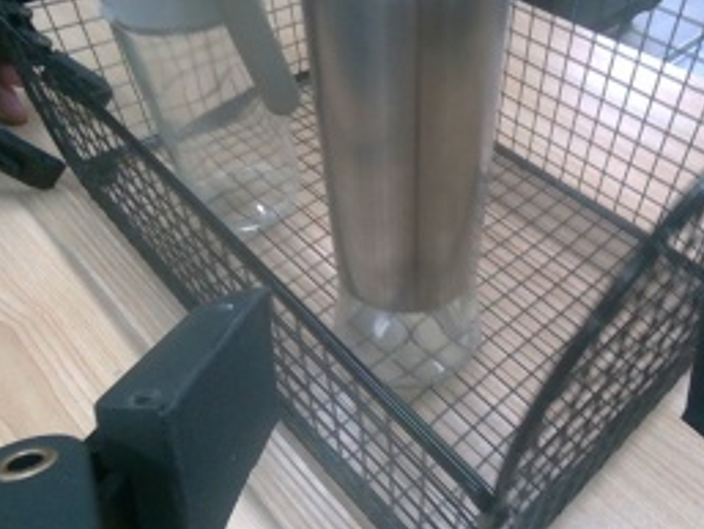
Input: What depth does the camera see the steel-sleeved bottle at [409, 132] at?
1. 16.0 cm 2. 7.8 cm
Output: 1
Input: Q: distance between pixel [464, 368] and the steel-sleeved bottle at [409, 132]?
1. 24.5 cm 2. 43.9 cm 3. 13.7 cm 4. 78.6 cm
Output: 3
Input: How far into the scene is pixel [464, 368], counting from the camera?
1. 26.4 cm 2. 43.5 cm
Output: 1
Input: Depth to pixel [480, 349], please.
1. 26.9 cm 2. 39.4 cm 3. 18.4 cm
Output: 1
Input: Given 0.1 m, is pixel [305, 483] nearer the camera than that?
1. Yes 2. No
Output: 2
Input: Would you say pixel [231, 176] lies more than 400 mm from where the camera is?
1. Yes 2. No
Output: 2
